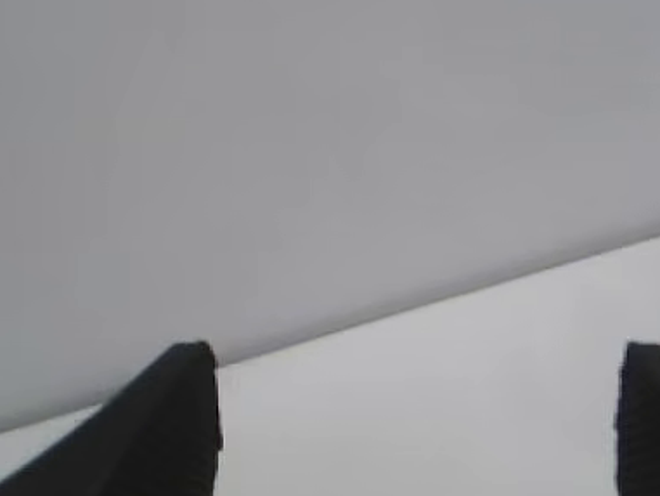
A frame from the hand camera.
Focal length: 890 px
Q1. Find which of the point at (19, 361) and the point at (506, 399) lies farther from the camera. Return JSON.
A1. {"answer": "point at (19, 361)"}

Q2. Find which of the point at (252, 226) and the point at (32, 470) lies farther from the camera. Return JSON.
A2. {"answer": "point at (252, 226)"}

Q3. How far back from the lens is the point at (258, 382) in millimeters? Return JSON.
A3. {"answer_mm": 508}

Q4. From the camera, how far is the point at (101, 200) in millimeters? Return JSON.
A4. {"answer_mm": 489}

